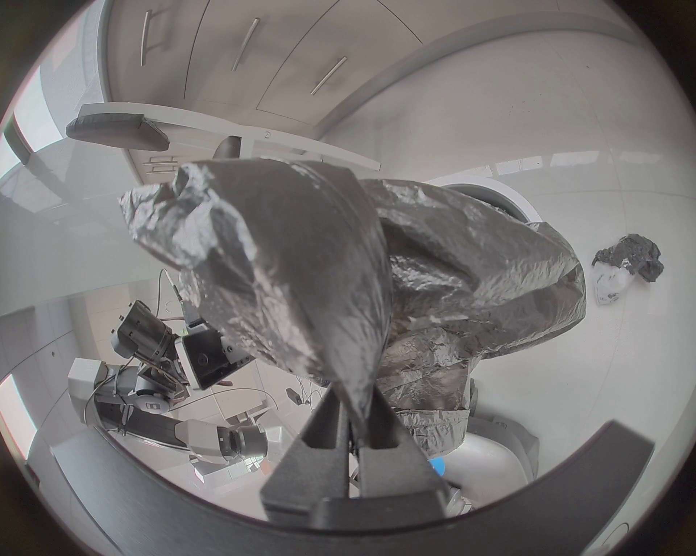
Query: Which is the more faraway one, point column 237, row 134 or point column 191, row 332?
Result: Point column 237, row 134.
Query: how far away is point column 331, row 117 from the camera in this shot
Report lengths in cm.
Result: 57.1 centimeters.
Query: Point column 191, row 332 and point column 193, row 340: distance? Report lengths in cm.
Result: 3.1 centimeters.
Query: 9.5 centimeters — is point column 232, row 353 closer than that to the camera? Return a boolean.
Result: False
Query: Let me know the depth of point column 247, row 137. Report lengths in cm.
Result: 28.1 centimeters.
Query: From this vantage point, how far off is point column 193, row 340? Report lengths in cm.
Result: 13.5 centimeters.
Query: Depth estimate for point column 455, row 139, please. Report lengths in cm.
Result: 35.0 centimeters.
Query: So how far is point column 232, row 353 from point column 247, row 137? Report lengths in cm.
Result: 37.6 centimeters.
